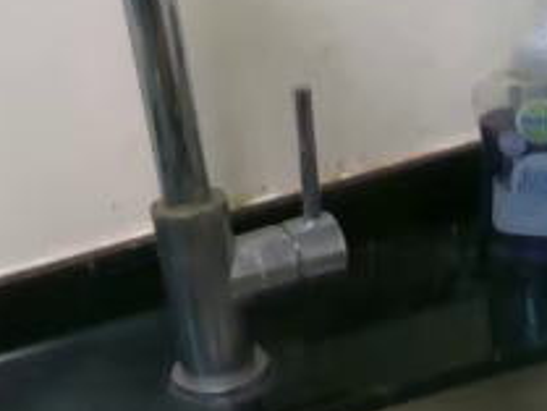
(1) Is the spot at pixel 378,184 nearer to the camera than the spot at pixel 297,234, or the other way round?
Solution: the spot at pixel 297,234
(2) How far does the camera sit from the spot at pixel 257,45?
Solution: 54.5 cm
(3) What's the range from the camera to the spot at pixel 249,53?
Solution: 54.4 cm
